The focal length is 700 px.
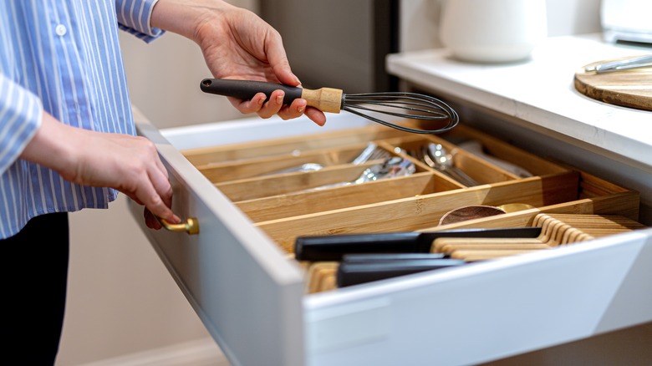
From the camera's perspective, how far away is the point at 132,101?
1.50m

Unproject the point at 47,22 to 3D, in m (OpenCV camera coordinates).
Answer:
(-0.28, -0.16, 0.69)

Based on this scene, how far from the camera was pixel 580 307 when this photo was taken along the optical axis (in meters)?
0.63

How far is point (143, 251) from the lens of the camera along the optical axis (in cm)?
158

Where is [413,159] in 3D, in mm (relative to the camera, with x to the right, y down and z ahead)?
(125, -34, 994)

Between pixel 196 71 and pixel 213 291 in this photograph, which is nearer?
pixel 213 291

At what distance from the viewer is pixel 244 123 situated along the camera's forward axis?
1.10 meters

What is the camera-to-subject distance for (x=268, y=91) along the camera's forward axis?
83cm

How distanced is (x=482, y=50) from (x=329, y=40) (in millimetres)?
355

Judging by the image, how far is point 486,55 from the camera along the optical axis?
3.63 ft

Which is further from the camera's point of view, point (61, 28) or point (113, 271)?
point (113, 271)

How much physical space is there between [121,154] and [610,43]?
905 mm

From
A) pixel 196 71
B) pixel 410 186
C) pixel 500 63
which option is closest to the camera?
pixel 410 186

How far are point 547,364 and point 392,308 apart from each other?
0.53m

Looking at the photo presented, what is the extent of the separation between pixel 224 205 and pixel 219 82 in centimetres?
23

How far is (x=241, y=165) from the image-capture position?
984 mm

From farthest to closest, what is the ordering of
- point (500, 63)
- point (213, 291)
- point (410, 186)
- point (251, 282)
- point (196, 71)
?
point (196, 71), point (500, 63), point (410, 186), point (213, 291), point (251, 282)

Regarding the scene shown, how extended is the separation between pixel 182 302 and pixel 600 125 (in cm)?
113

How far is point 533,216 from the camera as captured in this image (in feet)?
2.50

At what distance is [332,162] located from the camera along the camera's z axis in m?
1.04

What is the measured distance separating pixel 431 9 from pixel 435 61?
11 centimetres

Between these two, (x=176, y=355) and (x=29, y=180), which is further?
(x=176, y=355)

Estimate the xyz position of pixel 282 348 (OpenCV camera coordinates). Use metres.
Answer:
(-0.03, 0.12, 0.52)
